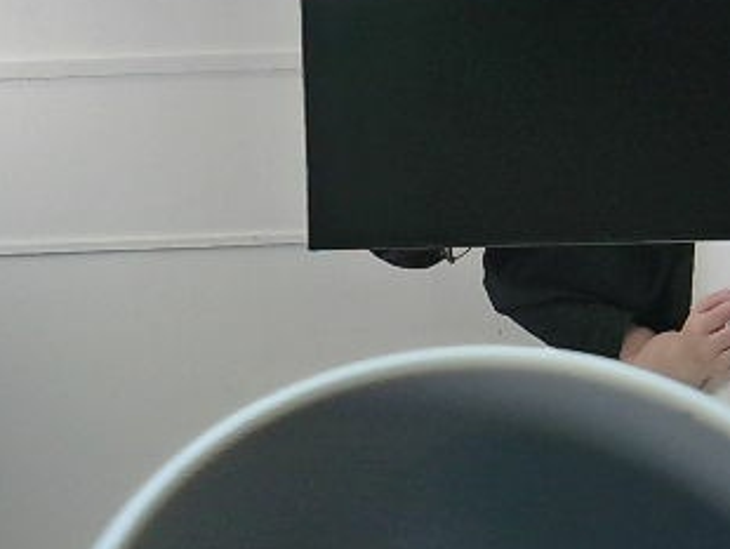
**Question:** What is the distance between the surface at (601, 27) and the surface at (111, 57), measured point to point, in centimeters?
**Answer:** Around 203.7 cm

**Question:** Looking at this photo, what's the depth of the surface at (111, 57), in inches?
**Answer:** Around 100.7 in

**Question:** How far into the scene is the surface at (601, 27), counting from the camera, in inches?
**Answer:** Around 27.1 in

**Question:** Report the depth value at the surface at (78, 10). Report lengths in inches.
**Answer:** Around 99.9 in

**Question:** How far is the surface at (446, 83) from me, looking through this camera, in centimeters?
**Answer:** Around 68.8 cm

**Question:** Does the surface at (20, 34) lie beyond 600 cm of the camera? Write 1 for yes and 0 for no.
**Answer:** 0

